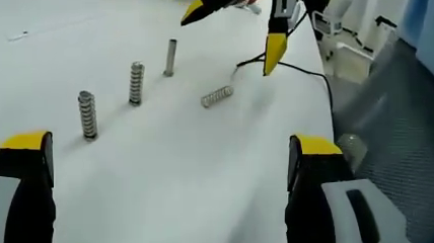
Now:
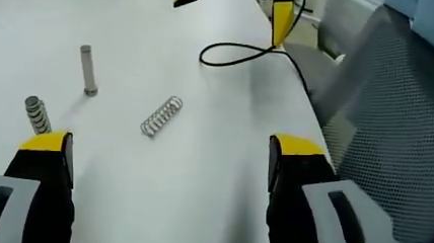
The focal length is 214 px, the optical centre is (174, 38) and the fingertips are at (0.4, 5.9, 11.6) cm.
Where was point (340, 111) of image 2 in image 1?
[355, 130]
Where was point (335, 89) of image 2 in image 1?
[352, 110]
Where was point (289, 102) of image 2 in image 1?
[313, 117]
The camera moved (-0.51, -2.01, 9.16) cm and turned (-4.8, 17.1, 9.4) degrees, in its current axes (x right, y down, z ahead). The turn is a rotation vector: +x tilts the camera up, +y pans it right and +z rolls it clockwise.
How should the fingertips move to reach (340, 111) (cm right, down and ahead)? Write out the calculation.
Match in image 1: (355, 130)
Lens distortion: too large to triangulate
Depth ≈ 19.8 cm
Right of the camera ≈ 20.8 cm
Down from the camera ≈ 9.2 cm
Offset = (right, down, depth) - fingertips = (20.8, 9.2, 19.8) - (0.4, 5.9, 11.6) = (20.4, 3.3, 8.2) cm
Would the fingertips close on that exact spot? no
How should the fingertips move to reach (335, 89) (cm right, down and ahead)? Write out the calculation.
Match in image 1: (352, 110)
Lens distortion: too large to triangulate
Depth ≈ 21.6 cm
Right of the camera ≈ 20.9 cm
Down from the camera ≈ 6.7 cm
Offset = (right, down, depth) - fingertips = (20.9, 6.7, 21.6) - (0.4, 5.9, 11.6) = (20.5, 0.8, 10.0) cm
Would the fingertips close on that exact spot? no
